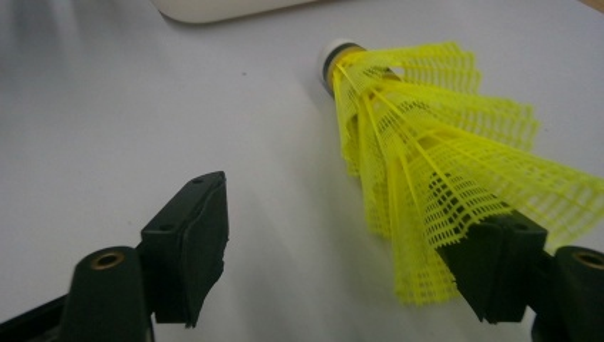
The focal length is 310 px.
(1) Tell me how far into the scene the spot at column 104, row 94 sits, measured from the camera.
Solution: About 16.2 cm.
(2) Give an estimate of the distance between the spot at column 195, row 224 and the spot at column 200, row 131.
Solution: About 9.2 cm.
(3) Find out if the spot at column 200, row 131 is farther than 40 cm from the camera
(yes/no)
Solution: No.
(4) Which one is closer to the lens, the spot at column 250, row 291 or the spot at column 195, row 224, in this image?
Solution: The spot at column 195, row 224.
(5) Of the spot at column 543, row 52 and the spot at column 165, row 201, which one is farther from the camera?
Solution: The spot at column 543, row 52.
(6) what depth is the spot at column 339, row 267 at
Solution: About 12.1 cm.
